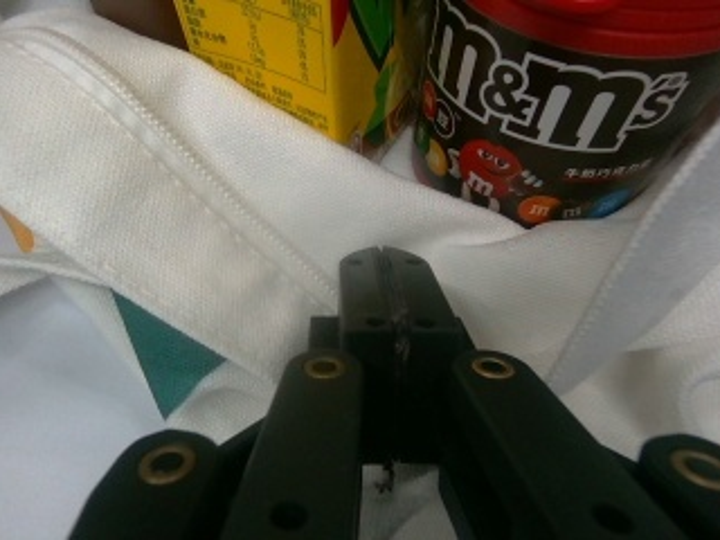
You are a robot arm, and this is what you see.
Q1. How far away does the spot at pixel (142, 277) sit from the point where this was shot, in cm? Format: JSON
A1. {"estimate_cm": 7.8}

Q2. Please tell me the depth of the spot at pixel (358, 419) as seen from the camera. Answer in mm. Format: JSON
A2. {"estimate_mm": 61}

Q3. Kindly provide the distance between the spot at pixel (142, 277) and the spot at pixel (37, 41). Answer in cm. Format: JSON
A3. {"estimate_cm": 4.6}

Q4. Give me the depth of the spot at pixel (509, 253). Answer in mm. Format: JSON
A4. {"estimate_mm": 101}

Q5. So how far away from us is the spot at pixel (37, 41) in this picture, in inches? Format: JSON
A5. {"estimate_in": 3.2}

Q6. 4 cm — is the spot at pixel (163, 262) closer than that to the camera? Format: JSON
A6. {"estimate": false}

